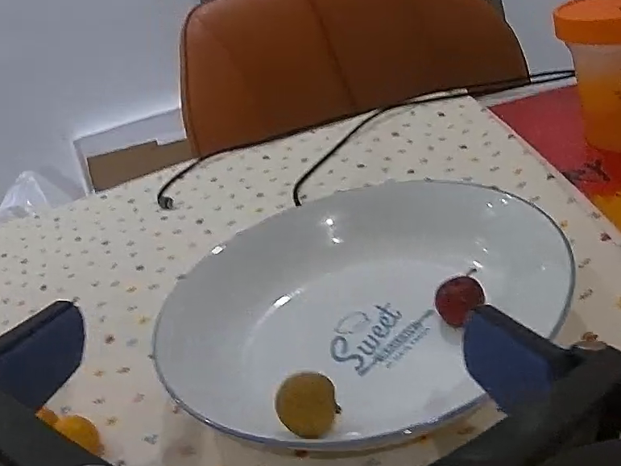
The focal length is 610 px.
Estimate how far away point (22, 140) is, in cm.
184.4
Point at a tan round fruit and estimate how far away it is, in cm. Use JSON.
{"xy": [304, 397], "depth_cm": 23.2}
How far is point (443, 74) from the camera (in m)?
0.785
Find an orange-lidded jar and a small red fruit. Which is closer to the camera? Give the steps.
Orange-lidded jar: pixel (618, 37), depth ≈ 35.5 cm
Small red fruit: pixel (453, 295), depth ≈ 27.7 cm
Comparison: 27.7 < 35.5
Answer: small red fruit
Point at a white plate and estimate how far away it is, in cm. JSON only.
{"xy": [332, 285], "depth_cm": 34.6}
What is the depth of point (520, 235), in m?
0.292
